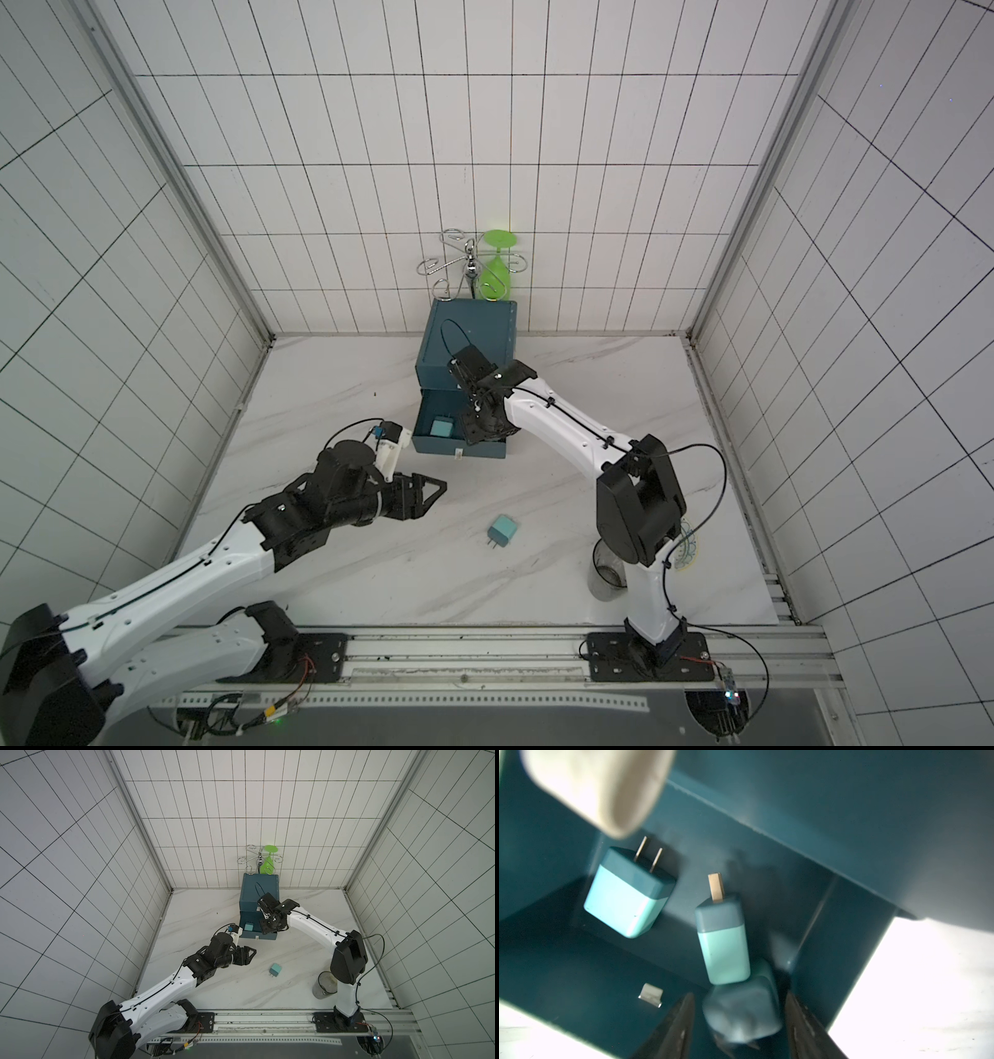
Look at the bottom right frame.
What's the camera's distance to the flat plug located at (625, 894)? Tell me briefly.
About 12.8cm.
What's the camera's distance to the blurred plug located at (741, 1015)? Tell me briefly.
About 10.6cm.
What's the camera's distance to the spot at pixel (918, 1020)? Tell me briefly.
About 22.5cm.
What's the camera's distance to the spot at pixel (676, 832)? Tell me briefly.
About 14.2cm.
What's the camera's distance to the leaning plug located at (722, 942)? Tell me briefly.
About 10.8cm.
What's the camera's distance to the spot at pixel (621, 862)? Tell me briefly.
About 12.5cm.
